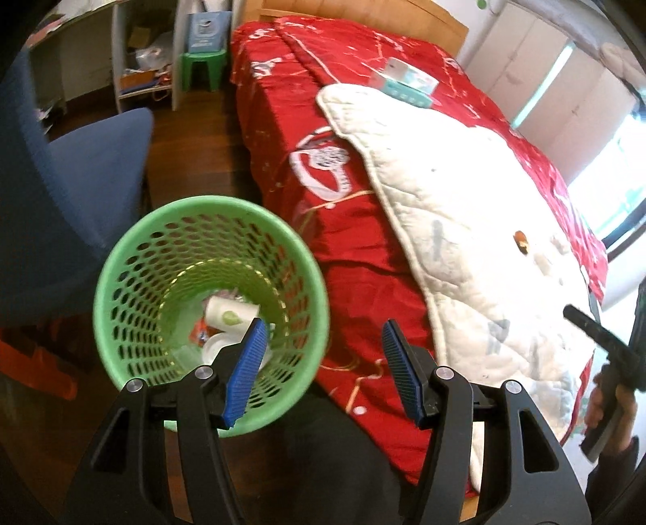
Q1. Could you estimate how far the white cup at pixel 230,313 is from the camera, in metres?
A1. 0.371 m.

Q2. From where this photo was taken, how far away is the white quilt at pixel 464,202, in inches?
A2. 11.3 in.

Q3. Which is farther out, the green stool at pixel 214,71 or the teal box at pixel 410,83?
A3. The green stool.

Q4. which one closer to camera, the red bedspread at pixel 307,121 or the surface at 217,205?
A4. The surface at 217,205.

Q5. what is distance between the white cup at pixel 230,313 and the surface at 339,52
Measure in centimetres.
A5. 83.7 cm.

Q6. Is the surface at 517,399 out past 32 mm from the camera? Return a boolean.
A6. True

